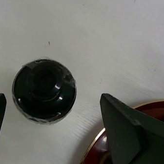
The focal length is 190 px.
[request] Robot, how far are your fingertips from the round black-capped jar at pixel [45, 90]?
[reply] 0.7 inches
